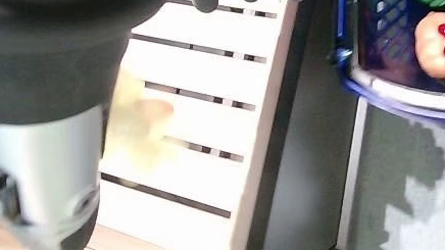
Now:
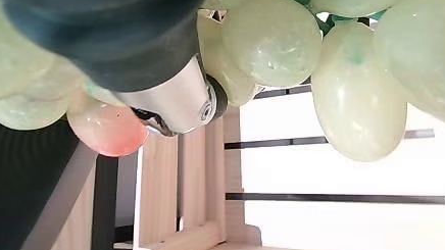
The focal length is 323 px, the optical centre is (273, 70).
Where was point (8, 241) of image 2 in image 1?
out of view
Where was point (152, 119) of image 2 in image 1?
on the gripper
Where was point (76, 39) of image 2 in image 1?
on the gripper
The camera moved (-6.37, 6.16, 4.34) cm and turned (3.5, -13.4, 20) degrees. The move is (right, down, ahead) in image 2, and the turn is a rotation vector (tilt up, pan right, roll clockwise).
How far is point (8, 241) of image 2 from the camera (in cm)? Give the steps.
In image 1: out of view, so can't triangulate
Estimated depth ≈ 10.2 cm
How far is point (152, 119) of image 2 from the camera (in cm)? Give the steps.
In image 1: it moves with the camera, so can't triangulate
Estimated depth ≈ 8.9 cm
